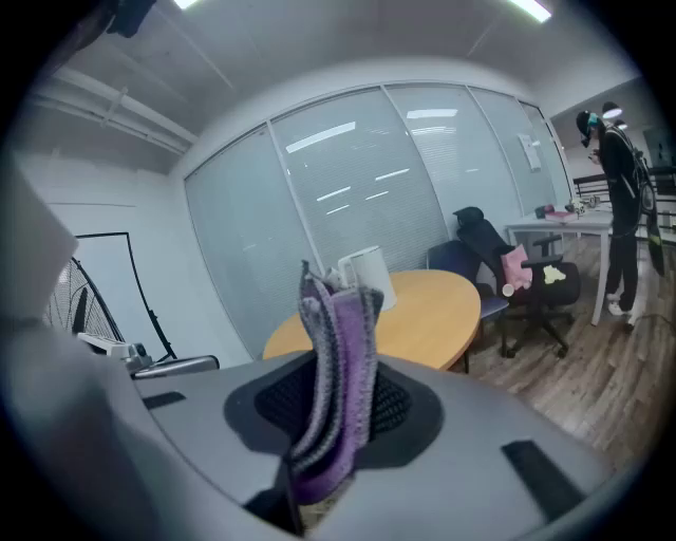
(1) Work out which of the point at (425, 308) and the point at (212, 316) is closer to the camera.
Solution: the point at (425, 308)
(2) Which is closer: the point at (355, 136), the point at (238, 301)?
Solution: the point at (355, 136)
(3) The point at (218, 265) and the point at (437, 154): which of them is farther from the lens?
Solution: the point at (218, 265)
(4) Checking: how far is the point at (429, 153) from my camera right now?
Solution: 1.064 m
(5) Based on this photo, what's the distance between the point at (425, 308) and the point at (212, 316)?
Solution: 1.680 m
